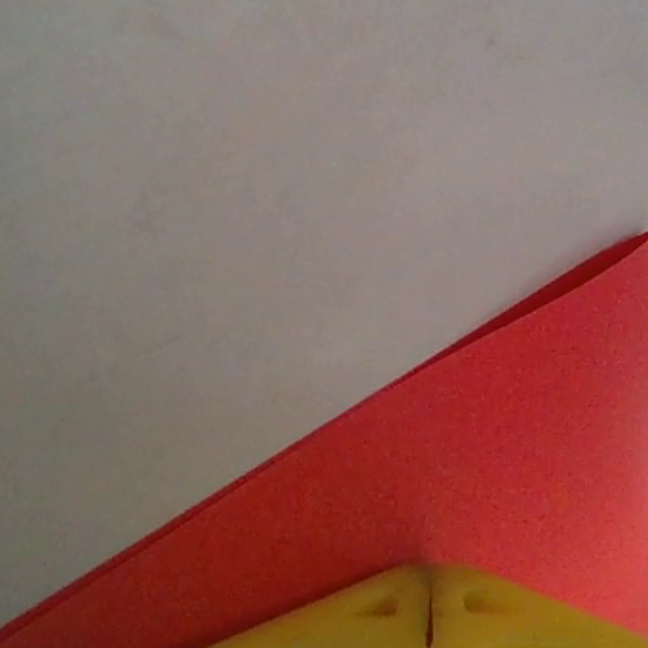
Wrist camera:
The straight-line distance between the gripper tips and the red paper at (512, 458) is 0.02 meters.
